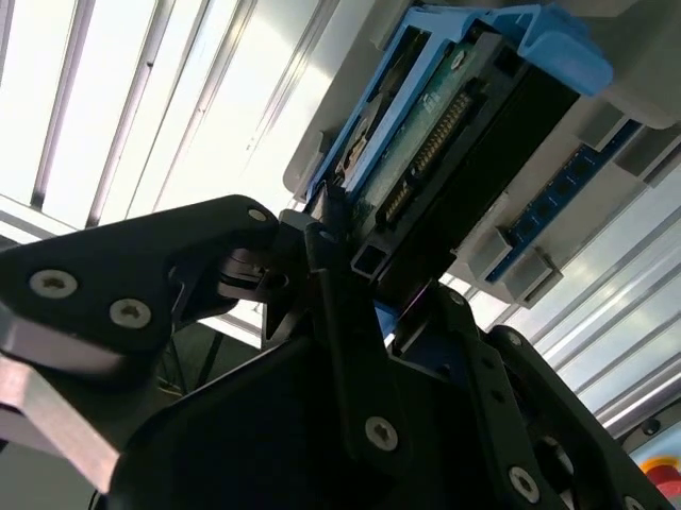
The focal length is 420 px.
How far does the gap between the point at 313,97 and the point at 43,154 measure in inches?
7.61

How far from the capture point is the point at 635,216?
0.30 metres

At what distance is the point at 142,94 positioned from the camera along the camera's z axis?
268mm

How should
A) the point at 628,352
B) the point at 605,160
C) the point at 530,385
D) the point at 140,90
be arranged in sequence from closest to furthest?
the point at 530,385
the point at 605,160
the point at 140,90
the point at 628,352

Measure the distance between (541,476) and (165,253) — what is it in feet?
0.26

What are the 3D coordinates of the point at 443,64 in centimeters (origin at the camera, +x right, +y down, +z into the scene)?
(3.2, -5.8, 12.9)

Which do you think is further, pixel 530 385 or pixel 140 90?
pixel 140 90

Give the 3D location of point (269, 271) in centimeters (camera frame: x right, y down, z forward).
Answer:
(-1.8, 0.5, 11.0)

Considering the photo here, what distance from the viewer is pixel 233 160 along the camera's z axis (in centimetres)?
28.9

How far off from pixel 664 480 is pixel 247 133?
0.46 m

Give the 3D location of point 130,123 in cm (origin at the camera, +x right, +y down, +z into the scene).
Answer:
(-13.8, -8.6, 27.8)

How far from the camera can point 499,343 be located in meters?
0.12

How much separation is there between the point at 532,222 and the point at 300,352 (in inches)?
9.56

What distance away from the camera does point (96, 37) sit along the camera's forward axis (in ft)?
0.82

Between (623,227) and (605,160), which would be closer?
(605,160)

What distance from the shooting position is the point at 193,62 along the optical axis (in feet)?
0.84

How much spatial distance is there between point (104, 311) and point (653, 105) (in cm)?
15.1

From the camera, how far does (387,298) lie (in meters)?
0.12

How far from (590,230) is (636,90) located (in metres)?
0.20

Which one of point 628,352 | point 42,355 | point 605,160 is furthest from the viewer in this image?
point 628,352

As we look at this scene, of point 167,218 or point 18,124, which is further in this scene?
point 18,124

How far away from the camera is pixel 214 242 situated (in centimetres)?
9.4

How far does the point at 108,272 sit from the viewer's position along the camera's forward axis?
0.07 metres
